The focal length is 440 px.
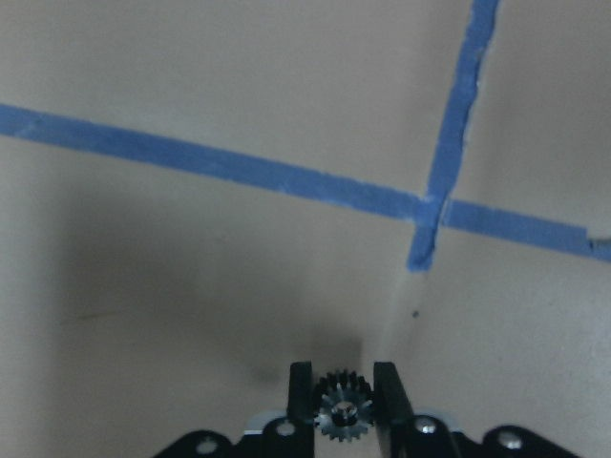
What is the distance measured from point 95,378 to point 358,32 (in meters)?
0.154

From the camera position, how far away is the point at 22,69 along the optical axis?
14.6cm

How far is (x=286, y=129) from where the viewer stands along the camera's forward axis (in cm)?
15.0

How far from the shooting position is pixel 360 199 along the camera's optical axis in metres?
0.154

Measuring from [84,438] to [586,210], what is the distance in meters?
0.203

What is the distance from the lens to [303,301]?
0.160 meters

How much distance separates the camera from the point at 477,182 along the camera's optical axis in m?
0.153

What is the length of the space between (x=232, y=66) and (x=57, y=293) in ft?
0.333

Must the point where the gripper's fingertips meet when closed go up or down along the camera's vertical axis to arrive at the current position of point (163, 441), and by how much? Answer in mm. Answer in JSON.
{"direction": "down", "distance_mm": 23}

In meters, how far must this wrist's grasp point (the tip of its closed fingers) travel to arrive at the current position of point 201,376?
0.052

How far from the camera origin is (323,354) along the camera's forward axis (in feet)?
0.536

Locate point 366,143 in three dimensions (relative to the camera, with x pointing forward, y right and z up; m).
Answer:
(0.151, 0.020, 0.030)

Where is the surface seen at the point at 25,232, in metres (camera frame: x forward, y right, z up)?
(0.155, -0.099, -0.001)

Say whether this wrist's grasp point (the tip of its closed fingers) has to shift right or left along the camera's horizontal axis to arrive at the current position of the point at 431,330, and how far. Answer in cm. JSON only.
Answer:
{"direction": "right", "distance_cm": 3.3}

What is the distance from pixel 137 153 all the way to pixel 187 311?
0.191 feet

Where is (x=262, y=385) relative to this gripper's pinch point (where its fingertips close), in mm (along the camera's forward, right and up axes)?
(5, -30, 0)

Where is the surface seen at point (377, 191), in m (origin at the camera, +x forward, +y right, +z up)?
(0.154, 0.024, 0.014)

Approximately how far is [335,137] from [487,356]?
0.098m

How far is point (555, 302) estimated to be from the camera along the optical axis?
0.161 metres

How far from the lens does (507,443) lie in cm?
10.3

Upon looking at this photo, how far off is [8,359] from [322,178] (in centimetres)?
13.3

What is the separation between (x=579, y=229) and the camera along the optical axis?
156 mm
